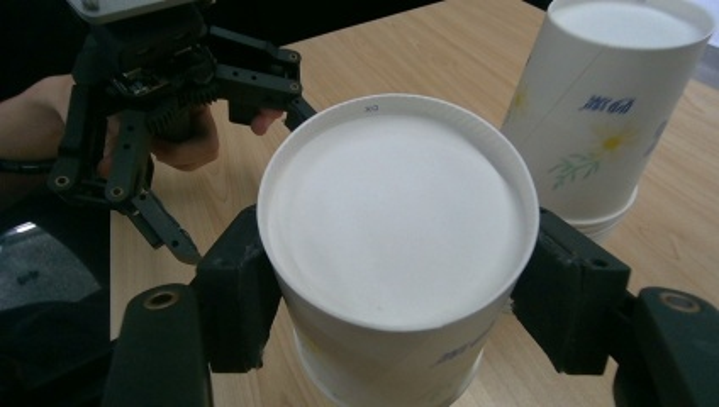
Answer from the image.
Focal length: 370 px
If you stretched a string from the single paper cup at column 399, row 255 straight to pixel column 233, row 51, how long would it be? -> 0.193 meters
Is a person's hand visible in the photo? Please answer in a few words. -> Yes, on the left side.
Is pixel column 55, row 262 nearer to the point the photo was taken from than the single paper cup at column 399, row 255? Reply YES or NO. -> NO
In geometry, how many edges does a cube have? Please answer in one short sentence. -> A cube has twelve edges.
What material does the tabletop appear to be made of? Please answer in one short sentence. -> The tabletop appears to be made of wood or a wood-like laminate.
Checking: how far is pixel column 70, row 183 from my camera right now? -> 0.165 meters
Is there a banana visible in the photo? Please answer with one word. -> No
